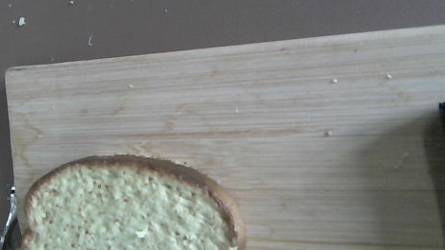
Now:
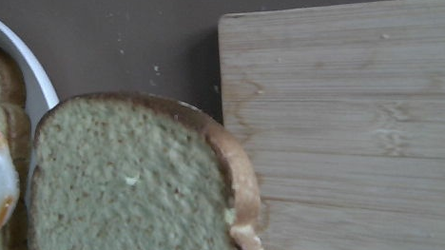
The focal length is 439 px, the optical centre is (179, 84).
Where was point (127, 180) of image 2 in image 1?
moved
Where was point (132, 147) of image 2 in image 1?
moved
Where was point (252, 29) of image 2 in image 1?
[31, 80]
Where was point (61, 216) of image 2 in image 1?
moved
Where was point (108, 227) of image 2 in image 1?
moved
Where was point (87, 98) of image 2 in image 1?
moved
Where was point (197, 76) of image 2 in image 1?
[1, 120]
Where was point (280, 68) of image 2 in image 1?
[55, 115]
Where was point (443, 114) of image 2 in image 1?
[176, 151]
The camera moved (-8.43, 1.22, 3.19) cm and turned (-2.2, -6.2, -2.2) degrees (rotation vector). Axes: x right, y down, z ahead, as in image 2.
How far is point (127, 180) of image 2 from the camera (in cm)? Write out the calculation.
Match in image 1: it moved, so can't triangulate
Estimated depth: about 15.0 cm
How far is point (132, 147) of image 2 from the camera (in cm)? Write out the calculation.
Match in image 1: it moved, so can't triangulate
Estimated depth: about 14.9 cm
